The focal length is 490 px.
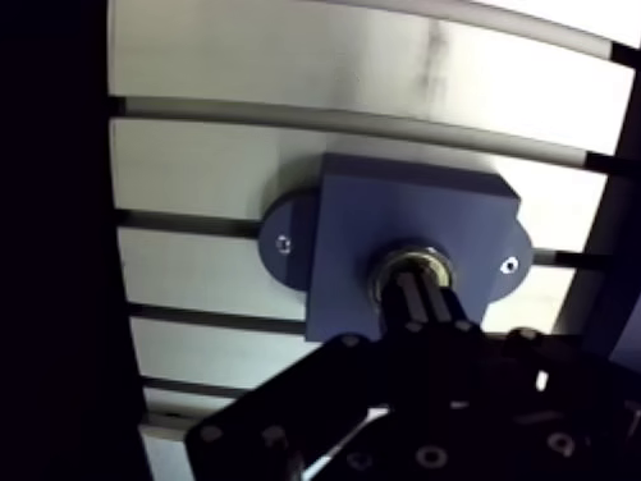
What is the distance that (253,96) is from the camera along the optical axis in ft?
0.586

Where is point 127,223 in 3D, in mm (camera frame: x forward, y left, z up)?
(209, 87, 8)

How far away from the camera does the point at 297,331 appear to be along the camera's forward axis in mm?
236

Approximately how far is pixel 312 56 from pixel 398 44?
3.2cm

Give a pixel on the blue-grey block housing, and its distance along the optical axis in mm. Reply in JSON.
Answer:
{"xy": [403, 205], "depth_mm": 175}

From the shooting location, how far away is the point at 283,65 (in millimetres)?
173

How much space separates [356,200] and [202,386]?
149 millimetres

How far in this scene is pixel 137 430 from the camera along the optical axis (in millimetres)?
257

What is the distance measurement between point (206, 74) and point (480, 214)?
0.115 meters

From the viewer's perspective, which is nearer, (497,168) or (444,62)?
(444,62)

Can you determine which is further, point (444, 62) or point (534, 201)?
point (534, 201)

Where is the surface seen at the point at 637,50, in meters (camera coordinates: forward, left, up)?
(0.171, -0.139, 0.084)

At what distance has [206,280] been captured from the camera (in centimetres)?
21.9

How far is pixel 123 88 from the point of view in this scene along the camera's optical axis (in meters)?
0.175

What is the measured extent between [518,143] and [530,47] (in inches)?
1.68

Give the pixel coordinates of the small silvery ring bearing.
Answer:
(429, 260)

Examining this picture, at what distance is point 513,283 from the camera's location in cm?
20.7

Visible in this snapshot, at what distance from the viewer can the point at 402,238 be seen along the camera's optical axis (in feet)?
0.593

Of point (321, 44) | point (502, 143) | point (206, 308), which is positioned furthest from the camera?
point (206, 308)
